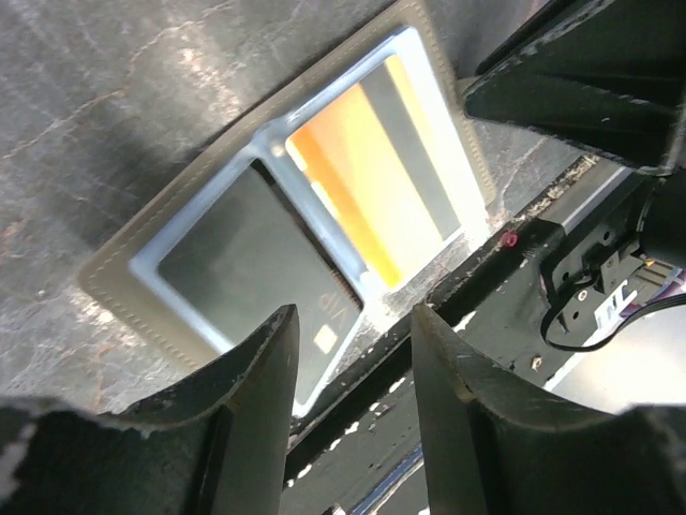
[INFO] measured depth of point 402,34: 17 cm.
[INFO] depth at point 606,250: 30 cm.
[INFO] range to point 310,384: 20 cm.
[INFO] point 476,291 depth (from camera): 27 cm.
